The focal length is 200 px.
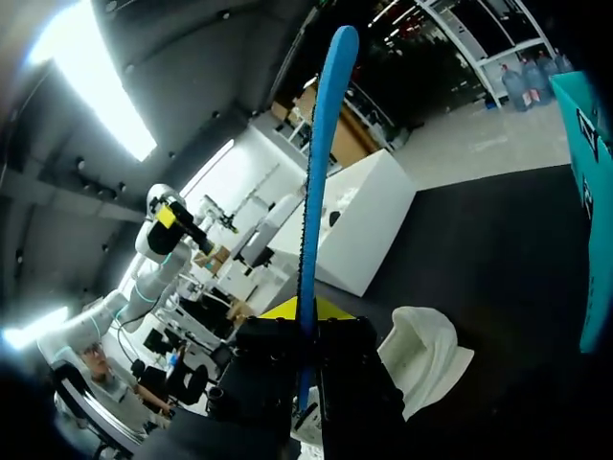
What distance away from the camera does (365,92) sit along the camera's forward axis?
2789mm

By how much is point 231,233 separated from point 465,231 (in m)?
4.522

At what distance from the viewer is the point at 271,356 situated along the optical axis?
0.222ft

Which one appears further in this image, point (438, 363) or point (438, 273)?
point (438, 273)

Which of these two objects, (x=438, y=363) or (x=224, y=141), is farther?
(x=224, y=141)

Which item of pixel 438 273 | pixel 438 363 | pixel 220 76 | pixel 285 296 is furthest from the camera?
pixel 220 76

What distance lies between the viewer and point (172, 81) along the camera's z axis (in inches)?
80.30

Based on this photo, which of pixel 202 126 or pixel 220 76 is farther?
pixel 202 126

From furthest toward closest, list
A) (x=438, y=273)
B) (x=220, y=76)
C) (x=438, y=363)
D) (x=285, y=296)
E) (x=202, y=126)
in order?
1. (x=202, y=126)
2. (x=220, y=76)
3. (x=285, y=296)
4. (x=438, y=273)
5. (x=438, y=363)

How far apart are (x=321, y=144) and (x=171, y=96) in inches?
152.96

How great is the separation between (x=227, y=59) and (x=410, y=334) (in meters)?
4.364

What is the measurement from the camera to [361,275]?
0.378 m

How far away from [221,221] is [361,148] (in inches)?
99.85

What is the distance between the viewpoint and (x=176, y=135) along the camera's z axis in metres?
3.425

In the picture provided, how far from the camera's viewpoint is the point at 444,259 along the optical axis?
0.901 feet

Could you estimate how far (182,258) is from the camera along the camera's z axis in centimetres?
49.7

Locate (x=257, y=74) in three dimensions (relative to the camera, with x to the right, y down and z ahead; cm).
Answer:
(-110.7, -329.6, 340.8)

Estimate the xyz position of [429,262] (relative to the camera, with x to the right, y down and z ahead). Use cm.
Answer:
(20.8, 6.2, 29.9)

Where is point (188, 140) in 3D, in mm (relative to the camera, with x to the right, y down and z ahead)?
(-2931, -2092, 4019)

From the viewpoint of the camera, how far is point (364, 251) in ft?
1.253

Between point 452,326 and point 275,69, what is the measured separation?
469.1 centimetres

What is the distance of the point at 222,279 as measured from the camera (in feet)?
11.207

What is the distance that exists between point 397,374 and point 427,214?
0.326 metres
